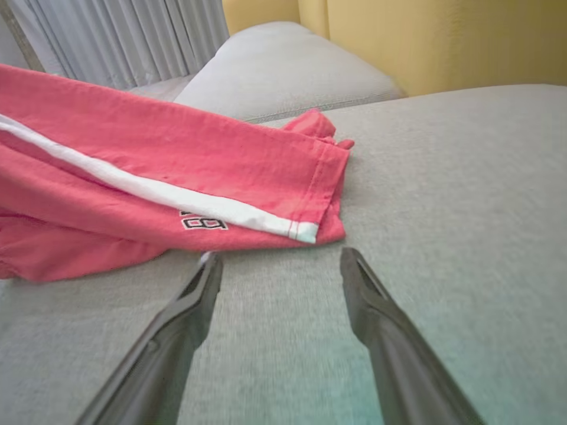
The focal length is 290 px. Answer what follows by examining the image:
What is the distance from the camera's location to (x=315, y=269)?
17.4cm

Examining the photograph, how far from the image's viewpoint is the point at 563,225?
0.576ft

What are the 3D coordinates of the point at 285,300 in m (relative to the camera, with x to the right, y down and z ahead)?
(0.001, 0.050, 0.161)

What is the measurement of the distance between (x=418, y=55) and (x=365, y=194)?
500 mm

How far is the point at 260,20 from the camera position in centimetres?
248.7

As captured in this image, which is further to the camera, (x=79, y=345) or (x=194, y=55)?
(x=194, y=55)

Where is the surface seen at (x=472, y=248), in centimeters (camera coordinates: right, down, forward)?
(11.1, 2.1, 17.1)

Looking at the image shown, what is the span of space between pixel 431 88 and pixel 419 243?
50.3 centimetres

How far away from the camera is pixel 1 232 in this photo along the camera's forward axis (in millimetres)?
192

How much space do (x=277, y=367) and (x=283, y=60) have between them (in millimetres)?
877

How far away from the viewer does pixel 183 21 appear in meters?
3.21

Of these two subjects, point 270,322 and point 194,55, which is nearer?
point 270,322

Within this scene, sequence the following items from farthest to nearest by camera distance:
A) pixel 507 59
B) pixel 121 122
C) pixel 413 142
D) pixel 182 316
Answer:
pixel 507 59 → pixel 413 142 → pixel 121 122 → pixel 182 316

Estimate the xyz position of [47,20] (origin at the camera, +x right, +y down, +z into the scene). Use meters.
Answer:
(-2.521, -2.062, 3.093)

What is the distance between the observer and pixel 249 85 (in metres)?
0.68

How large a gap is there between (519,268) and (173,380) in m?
0.18

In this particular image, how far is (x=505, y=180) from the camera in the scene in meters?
0.21

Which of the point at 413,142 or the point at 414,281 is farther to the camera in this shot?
the point at 413,142

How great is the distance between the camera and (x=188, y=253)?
200mm

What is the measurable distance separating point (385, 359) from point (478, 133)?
28.6 centimetres

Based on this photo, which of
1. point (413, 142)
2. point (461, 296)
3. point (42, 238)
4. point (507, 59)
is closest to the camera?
point (461, 296)

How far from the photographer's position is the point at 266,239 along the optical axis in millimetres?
183

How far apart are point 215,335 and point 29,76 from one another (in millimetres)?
237
